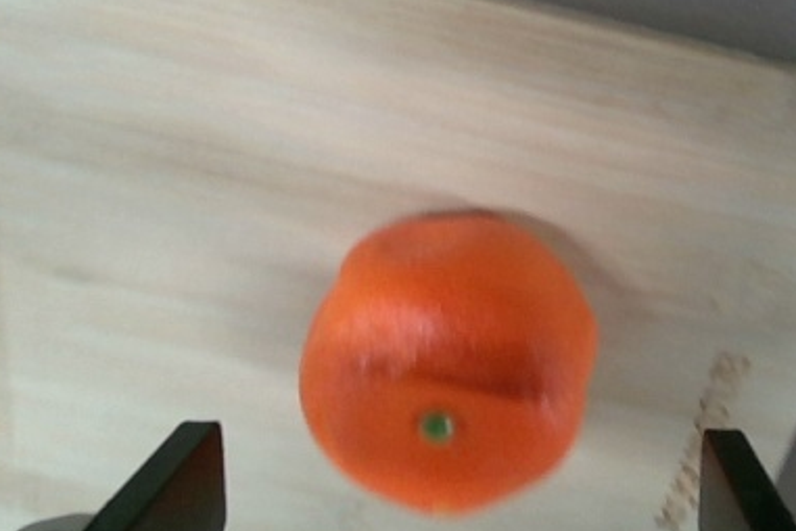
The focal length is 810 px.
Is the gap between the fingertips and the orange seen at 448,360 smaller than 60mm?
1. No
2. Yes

2. Yes

